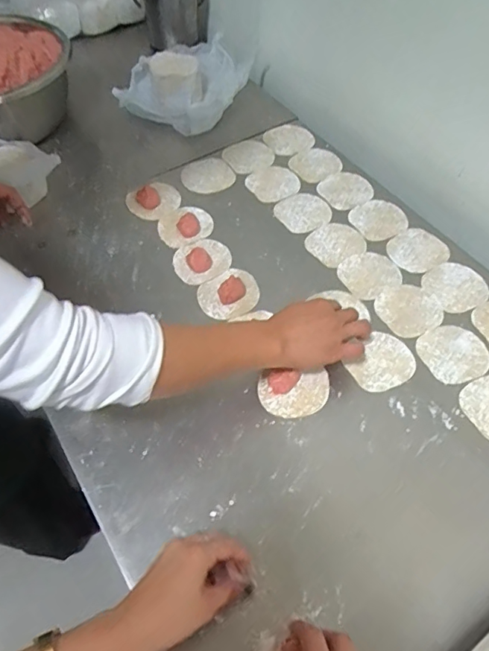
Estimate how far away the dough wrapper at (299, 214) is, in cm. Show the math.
Edges: (273, 212), (331, 212)
True size ≈ 9.2 cm
Size in pixels = 331 - 273 = 58 px
Focal length ≈ 490 px
Depth = focal length * true size / size in pixels = 490 * 9.2 / 58 = 77.7 cm
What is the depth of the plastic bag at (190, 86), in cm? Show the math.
Edges: (219, 35), (151, 121)
True size ≈ 20.5 cm
Size in pixels = sqrt((219 - 151)^2 + (121 - 35)^2) = 110 px
Depth = focal length * true size / size in pixels = 490 * 20.5 / 110 = 91.3 cm
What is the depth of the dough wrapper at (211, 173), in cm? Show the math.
Edges: (182, 184), (233, 170)
True size ≈ 8.7 cm
Size in pixels = sqrt((233 - 182)^2 + (184 - 170)^2) = 53 px
Depth = focal length * true size / size in pixels = 490 * 8.7 / 53 = 80.4 cm
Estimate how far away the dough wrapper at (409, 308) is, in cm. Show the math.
Edges: (383, 323), (432, 297)
True size ≈ 7.5 cm
Size in pixels = sqrt((432 - 383)^2 + (323 - 297)^2) = 55 px
Depth = focal length * true size / size in pixels = 490 * 7.5 / 55 = 66.8 cm
